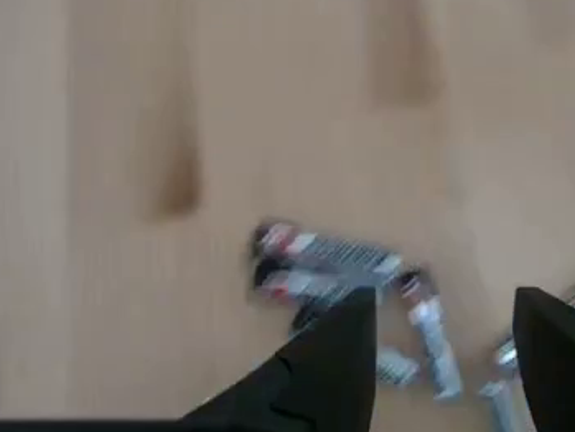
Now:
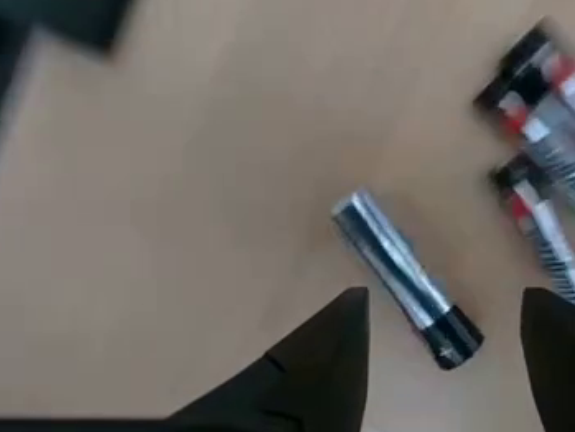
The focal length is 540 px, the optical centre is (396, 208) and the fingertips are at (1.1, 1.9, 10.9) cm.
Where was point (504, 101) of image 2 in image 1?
[269, 280]
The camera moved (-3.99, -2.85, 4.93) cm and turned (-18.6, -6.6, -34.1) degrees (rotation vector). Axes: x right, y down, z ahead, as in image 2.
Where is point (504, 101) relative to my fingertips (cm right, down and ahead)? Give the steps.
Same point in image 1: (269, 280)
Lens distortion: small
Without the rotation = (269, 280) rotated by (18.6, 6.6, 34.1) degrees = (360, 46)
Disparity in x = 360 - 504 = -144 px
Pixels from centre = 360 - 396 = -36 px
Depth = (focal length × move right - pixels from centre × move ahead) / disparity = (540 × (-3.99) - (-36) × 4.93) / (-144) = (-2154.6 - (-177.48)) / (-144) = -1977.12 / (-144) = 13.7 cm
Right of the camera = (x - centre x) × depth / focal length = (504 - 396) × 13.7 / 540 = 2.7 cm
Down from the camera = (y - centre y) × depth / focal length = (101 - 208) × 13.7 / 540 = -2.7 cm
From the fingertips = (right, down, depth) - fingertips = (2.7, -2.7, 13.7) - (1.1, 1.9, 10.9) = (1.6, -4.6, 2.8) cm
Is that point where the fingertips would close? no
